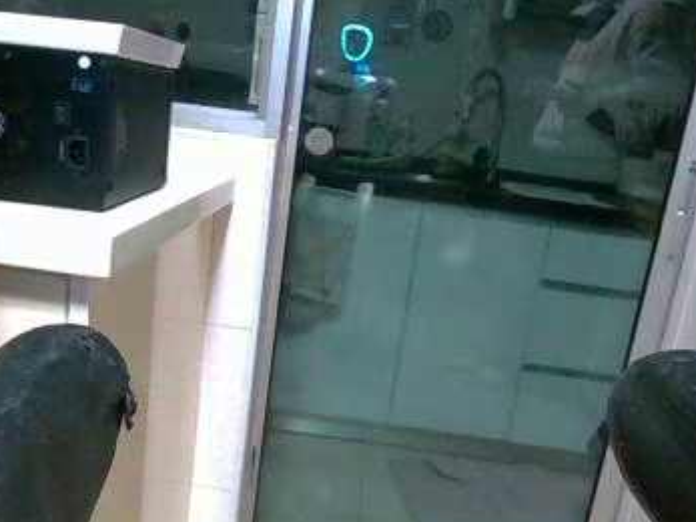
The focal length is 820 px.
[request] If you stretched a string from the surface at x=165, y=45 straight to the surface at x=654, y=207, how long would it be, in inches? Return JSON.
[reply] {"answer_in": 31.2}
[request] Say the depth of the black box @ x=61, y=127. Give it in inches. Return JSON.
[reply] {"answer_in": 28.1}
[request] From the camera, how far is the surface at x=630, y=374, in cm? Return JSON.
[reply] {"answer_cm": 10.2}
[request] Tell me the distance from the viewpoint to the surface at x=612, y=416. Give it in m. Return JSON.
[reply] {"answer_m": 0.102}
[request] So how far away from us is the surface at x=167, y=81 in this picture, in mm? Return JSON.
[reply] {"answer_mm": 867}
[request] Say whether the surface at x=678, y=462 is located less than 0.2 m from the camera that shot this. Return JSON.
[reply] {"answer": true}
